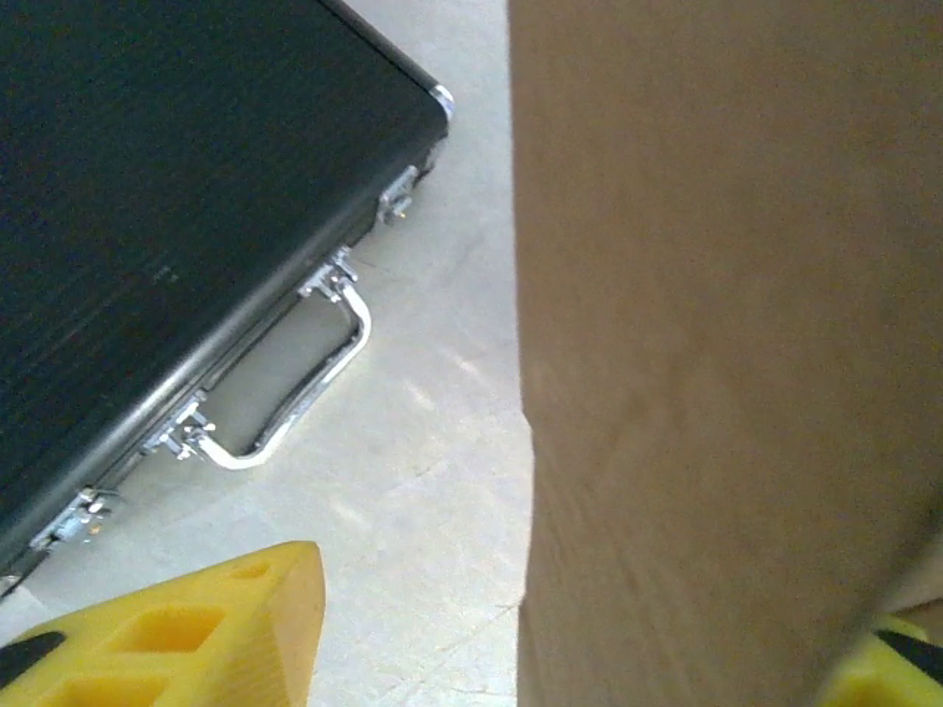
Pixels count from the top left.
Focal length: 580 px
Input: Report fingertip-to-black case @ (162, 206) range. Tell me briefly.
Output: Distance from the fingertips to the black case @ (162, 206): 20.4 cm.
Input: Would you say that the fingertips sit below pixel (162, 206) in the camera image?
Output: Yes.
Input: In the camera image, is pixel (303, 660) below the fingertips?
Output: Yes.
